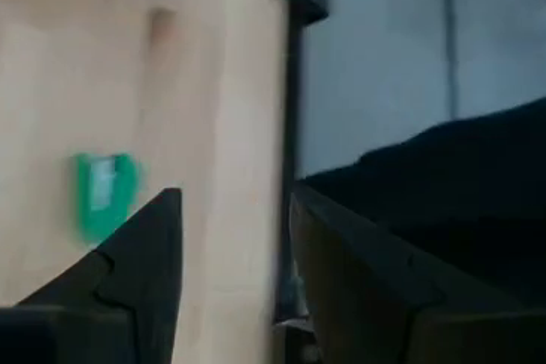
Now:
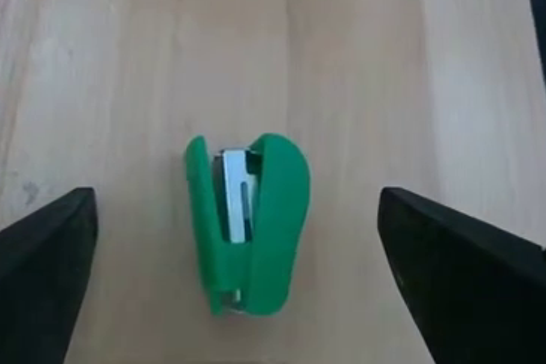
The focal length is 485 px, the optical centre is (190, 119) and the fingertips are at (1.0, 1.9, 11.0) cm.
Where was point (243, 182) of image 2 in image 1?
[104, 181]
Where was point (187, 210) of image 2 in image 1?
[73, 195]
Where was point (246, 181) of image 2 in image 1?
[106, 180]
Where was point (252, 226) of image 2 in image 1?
[106, 204]
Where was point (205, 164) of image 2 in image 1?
[84, 170]
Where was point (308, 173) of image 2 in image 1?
[137, 176]
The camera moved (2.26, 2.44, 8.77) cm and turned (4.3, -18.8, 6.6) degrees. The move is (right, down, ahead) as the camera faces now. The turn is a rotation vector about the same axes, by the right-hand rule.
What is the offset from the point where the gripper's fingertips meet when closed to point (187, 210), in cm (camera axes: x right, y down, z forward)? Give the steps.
In image 1: (73, 195)
Lens distortion: small
Corrected for the turn = (73, 195) rotated by (-4.3, 18.8, -6.6) degrees = (245, 235)
Shift in x = 245 - 187 = 58 px
Pixels from centre = 245 - 190 = 55 px
Depth = (focal length × move right - pixels from centre × move ahead) / shift = (485 × 2.26 - 55 × 8.77) / 58 = (1096.1 - 482.35) / 58 = 613.75 / 58 = 10.6 cm
Right of the camera = (x - centre x) × depth / focal length = (187 - 190) × 10.6 / 485 = -0.1 cm
Down from the camera = (y - centre y) × depth / focal length = (210 - 119) × 10.6 / 485 = 2.0 cm
From the fingertips = (right, down, depth) - fingertips = (-0.1, 2.0, 10.6) - (1.0, 1.9, 11.0) = (-1.1, 0.1, -0.4) cm
Is that point where the fingertips would close? yes
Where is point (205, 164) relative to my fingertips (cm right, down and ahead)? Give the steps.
In image 1: (84, 170)
Lens distortion: small
Corrected for the turn = (84, 170) rotated by (-4.3, 18.8, -6.6) degrees = (253, 209)
Shift in x = 253 - 205 = 48 px
Pixels from centre = 253 - 190 = 63 px
Depth = (focal length × move right - pixels from centre × move ahead) / shift = (485 × 2.26 - 63 × 8.77) / 48 = (1096.1 - 552.51) / 48 = 543.59 / 48 = 11.3 cm
Right of the camera = (x - centre x) × depth / focal length = (205 - 190) × 11.3 / 485 = 0.3 cm
Down from the camera = (y - centre y) × depth / focal length = (164 - 119) × 11.3 / 485 = 1.0 cm
From the fingertips = (right, down, depth) - fingertips = (0.3, 1.0, 11.3) - (1.0, 1.9, 11.0) = (-0.7, -0.9, 0.3) cm
Is that point where the fingertips would close? maybe
